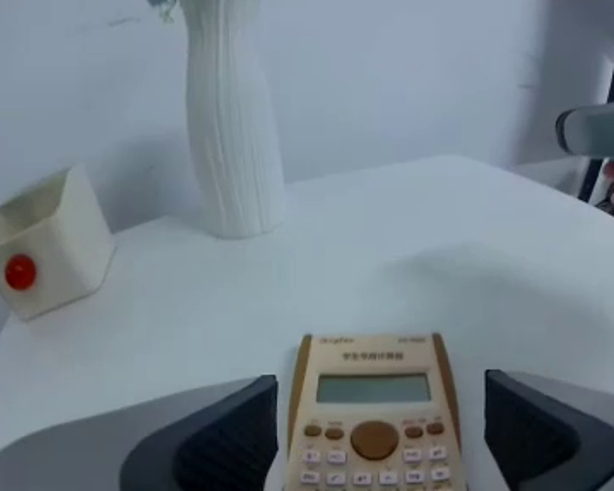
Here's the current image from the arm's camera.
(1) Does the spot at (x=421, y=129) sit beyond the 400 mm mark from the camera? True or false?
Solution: true
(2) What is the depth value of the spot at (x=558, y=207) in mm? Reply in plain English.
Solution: From the look of it, the spot at (x=558, y=207) is 266 mm from the camera.
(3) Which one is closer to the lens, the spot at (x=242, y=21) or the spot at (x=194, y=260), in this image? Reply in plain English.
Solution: In this photo, of the spot at (x=242, y=21) and the spot at (x=194, y=260), the one closer to the camera is the spot at (x=242, y=21).
